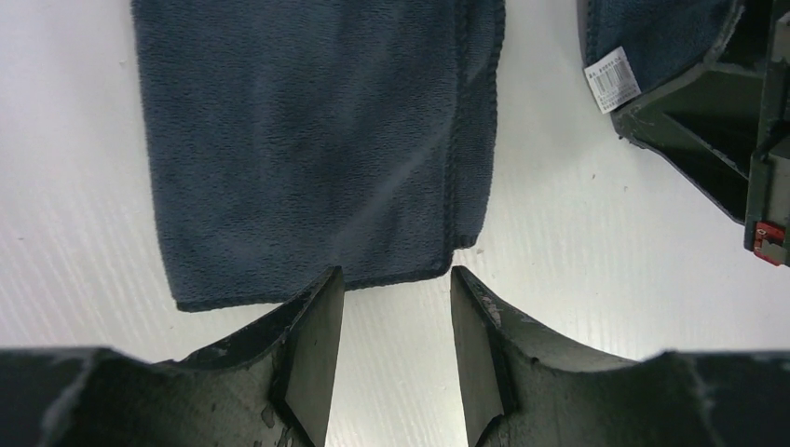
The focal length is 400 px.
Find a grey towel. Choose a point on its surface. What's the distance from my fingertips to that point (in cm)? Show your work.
Where the fingertips would meet: pixel (396, 275), depth ≈ 14.9 cm
Grey towel: pixel (320, 100), depth ≈ 16.3 cm
Forward = object depth − fingertip depth = 16.3 − 14.9 = 1.4 cm
Right of the fingertips ≈ -3.1 cm
Down from the fingertips ≈ -6.9 cm
Straight-line distance = √(forward² + right² + down²) = √(1.4² + (-3.1)² + (-6.9)²) = 7.7 cm
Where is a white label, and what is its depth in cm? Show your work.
Pixel: (610, 74)
Opposite edges: (602, 58), (622, 104)
Size in the image = √((622 − 602)² + (104 − 58)²) = 50 px
True size ≈ 2.3 cm
Distance from the camera = focal length × true size / size in the image = 400 × 2.3 / 50 = 18.4 cm
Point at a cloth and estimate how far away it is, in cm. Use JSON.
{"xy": [665, 32], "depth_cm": 18.8}
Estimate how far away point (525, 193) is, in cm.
19.7
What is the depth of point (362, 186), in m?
0.17
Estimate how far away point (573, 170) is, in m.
0.20
